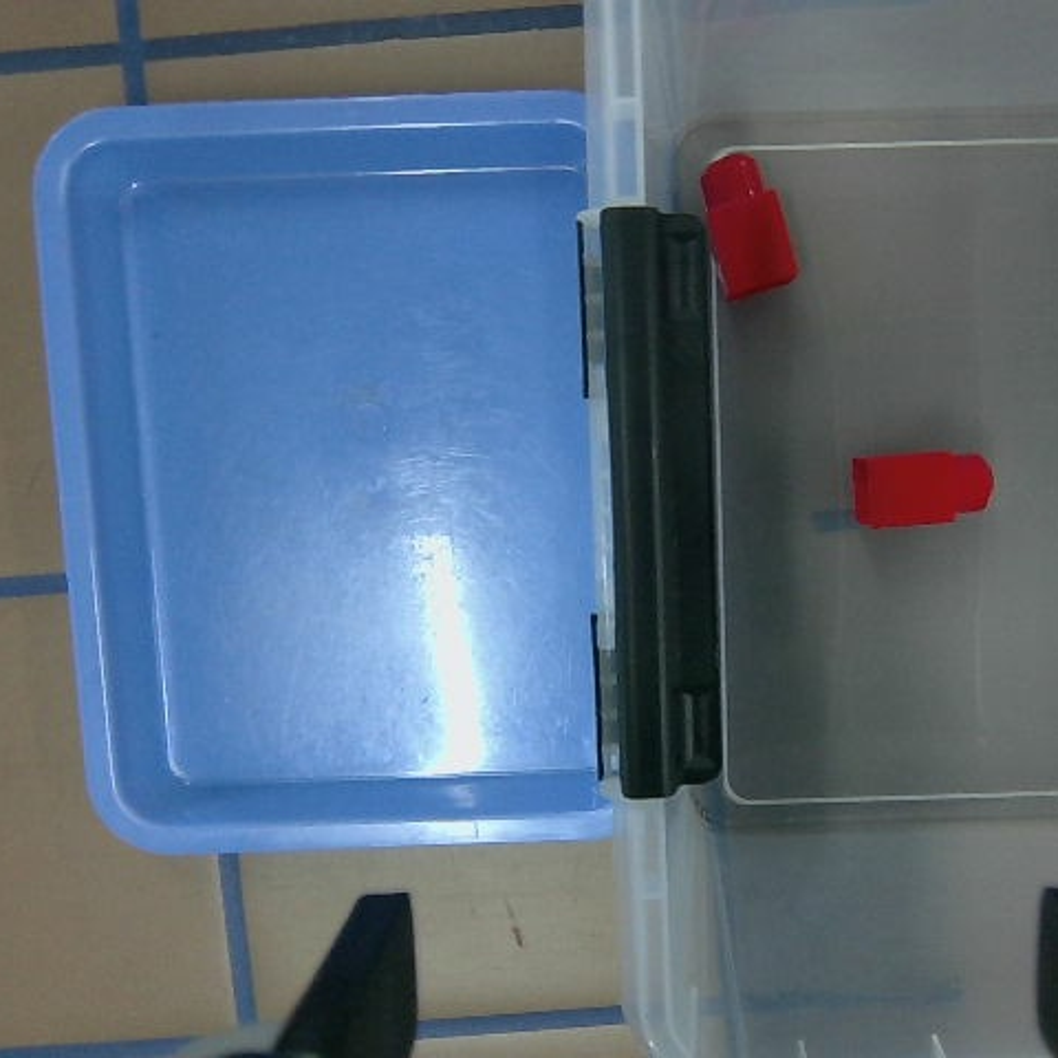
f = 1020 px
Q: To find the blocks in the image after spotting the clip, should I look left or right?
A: right
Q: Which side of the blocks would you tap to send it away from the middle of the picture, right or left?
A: left
